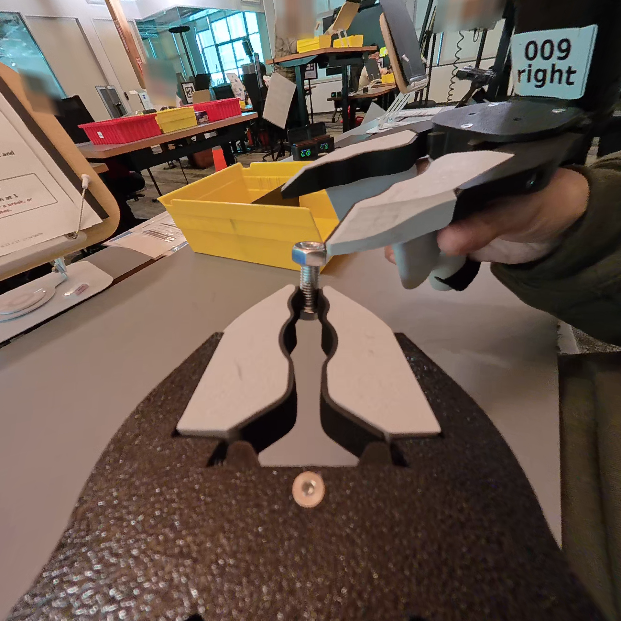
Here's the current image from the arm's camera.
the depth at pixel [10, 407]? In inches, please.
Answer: roughly 10.7 in
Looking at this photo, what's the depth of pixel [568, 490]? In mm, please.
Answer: roughly 168 mm
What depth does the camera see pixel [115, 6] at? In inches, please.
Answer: roughly 182.9 in
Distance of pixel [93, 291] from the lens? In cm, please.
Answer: roughly 42.0 cm
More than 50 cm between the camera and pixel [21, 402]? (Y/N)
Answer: N
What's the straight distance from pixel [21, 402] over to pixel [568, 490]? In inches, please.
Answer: roughly 19.1 in
